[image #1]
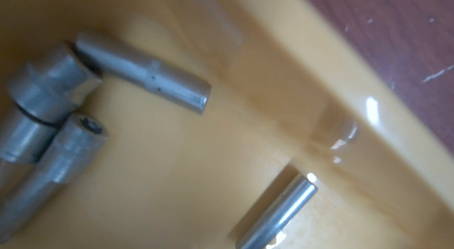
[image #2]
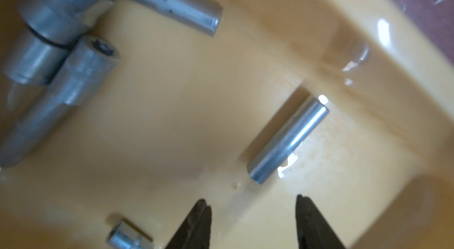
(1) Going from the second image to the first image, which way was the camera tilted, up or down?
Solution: up
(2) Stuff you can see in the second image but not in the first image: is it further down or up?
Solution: down
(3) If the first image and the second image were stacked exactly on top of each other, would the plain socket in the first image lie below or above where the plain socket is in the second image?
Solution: below
